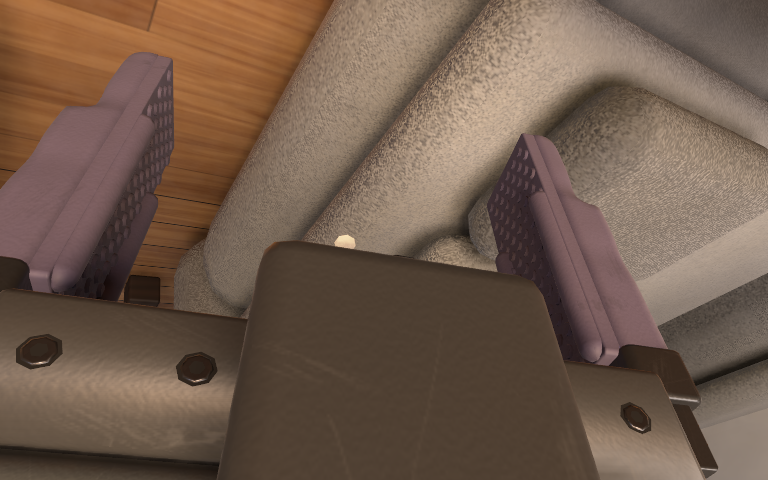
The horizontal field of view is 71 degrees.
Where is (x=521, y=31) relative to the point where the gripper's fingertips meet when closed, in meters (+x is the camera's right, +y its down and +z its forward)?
(0.183, -0.233, 0.528)

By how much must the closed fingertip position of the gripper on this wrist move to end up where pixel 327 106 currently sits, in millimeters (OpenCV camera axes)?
(-92, -213, 831)

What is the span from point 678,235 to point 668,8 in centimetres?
36.8

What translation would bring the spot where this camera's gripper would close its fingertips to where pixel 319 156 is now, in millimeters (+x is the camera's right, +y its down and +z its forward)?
(-115, -133, 900)

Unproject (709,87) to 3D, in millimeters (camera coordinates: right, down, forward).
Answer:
(513, -240, 857)

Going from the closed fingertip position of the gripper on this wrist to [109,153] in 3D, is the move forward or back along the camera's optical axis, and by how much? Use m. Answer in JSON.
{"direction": "back", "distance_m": 0.050}

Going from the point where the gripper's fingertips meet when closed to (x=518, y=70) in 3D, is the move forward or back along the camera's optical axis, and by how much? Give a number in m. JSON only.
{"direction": "forward", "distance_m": 0.555}

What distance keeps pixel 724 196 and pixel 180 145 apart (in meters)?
1.17

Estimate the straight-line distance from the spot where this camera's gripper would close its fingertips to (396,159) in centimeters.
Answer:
72.1

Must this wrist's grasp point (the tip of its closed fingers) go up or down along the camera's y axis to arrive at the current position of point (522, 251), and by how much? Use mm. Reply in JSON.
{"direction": "down", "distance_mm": 32}

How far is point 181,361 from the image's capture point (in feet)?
0.22

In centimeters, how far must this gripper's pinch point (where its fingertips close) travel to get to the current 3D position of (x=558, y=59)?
62.8

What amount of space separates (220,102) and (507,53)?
2.588 feet

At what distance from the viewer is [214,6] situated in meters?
1.06

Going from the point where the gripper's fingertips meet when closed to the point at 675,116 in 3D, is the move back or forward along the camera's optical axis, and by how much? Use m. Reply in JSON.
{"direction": "forward", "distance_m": 0.562}

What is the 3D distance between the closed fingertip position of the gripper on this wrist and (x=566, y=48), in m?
0.63

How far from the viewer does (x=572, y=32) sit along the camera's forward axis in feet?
2.25

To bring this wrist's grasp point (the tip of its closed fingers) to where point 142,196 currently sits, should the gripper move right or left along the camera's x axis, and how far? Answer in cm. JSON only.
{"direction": "left", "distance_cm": 4.7}

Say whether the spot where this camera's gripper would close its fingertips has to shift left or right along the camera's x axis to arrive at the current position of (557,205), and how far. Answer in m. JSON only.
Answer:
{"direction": "right", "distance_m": 0.052}

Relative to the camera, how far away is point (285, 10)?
110.0 cm
